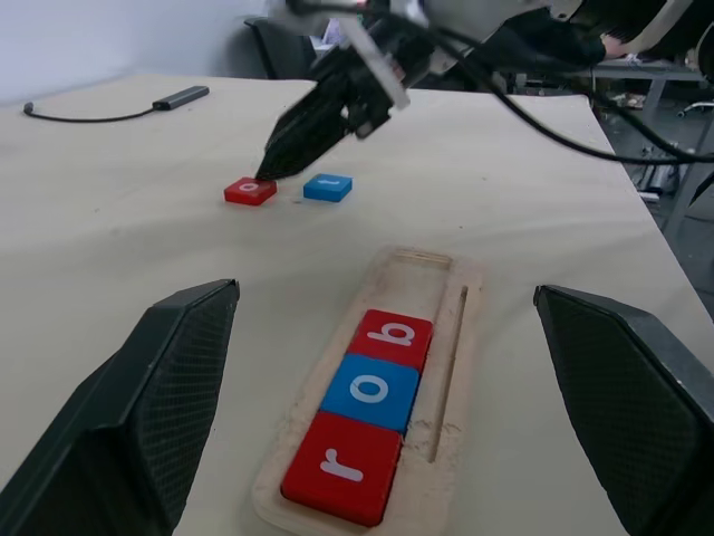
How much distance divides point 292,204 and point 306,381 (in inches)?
6.85

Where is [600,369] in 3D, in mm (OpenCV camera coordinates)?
(43, 17, 77)

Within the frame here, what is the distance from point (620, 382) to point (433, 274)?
167mm

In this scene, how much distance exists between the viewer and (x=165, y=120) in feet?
1.818

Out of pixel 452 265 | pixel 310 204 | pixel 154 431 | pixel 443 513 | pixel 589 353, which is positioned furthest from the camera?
pixel 310 204

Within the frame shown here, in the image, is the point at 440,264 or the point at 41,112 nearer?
the point at 440,264

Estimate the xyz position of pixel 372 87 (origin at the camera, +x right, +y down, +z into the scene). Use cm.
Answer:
(0.9, -11.2, 26.7)

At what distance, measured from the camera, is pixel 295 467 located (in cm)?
13.3

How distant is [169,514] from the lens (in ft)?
0.215

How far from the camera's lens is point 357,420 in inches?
5.83

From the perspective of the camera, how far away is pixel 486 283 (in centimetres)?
23.7

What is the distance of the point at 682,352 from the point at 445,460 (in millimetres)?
90

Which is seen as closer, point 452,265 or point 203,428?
point 203,428

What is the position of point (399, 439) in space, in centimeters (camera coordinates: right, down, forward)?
(1.4, 5.5, 14.2)

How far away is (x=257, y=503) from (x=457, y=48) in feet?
0.849

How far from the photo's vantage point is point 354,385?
16.2 centimetres

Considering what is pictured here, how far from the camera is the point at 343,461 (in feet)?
0.442

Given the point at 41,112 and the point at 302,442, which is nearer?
the point at 302,442

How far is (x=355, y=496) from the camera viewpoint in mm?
125

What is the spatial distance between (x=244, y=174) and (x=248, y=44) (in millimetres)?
966

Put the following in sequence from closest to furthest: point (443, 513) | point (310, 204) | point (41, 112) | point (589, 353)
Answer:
point (589, 353) < point (443, 513) < point (310, 204) < point (41, 112)

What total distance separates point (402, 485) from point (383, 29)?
23.9 cm

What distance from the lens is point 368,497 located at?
12.5cm
